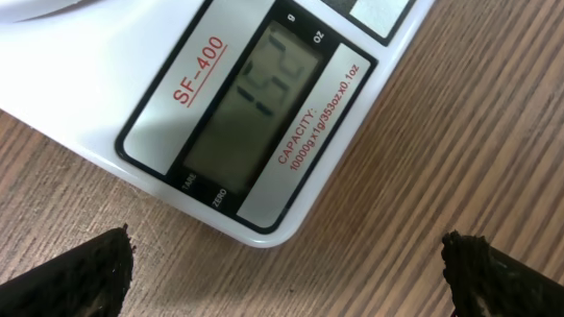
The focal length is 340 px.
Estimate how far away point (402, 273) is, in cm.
13.1
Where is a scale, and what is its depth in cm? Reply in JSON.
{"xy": [204, 76], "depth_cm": 10.1}
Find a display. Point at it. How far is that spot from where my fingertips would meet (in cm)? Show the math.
Where the fingertips would meet: at (294, 250), depth ≈ 9.5 cm
Display: at (231, 149), depth ≈ 10.4 cm
Forward = object depth − fingertip depth = 10.4 − 9.5 = 0.9 cm
Right of the fingertips ≈ -1.9 cm
Down from the fingertips ≈ -2.8 cm
Straight-line distance = √(forward² + right² + down²) = √(0.9² + (-1.9)² + (-2.8)²) = 3.5 cm
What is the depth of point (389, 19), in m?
0.110
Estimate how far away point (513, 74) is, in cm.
13.4
